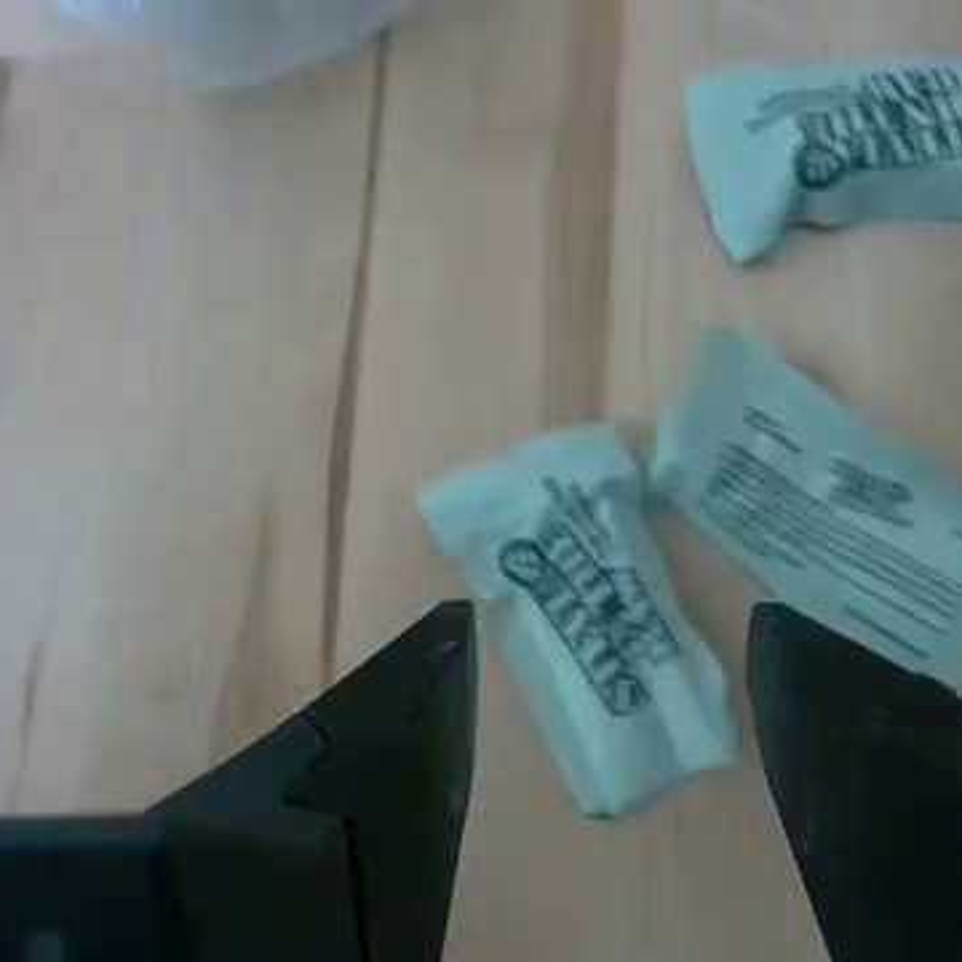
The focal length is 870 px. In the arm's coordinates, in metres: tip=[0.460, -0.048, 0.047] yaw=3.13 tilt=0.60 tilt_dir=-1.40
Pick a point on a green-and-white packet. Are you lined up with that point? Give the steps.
Green-and-white packet: at (533, 517)
Going straight down, the gripper lands at: (622, 651)
Offset right in the picture ≈ -0.013 m
Offset up in the picture ≈ 0.022 m
Picture right, in the arm's axes = (cos(yaw), sin(yaw)) = (cos(3.13), sin(3.13)) = (-1.000, 0.012)
Picture up, in the arm's axes = (-sin(yaw), cos(yaw)) = (-0.012, -1.000)
Move = offset right × picture right + offset up × picture up = -0.013 × (-1.000, 0.012) + 0.022 × (-0.012, -1.000) = (0.013, -0.022) m
New position = tip + move = (0.460, -0.048) + (0.013, -0.022) = (0.473, -0.070) m
Length of the move = √(0.013² + (-0.022)²) = 0.026 m
Lined up (within 0.02 m)? 0.026 ≥ 0.02, so no
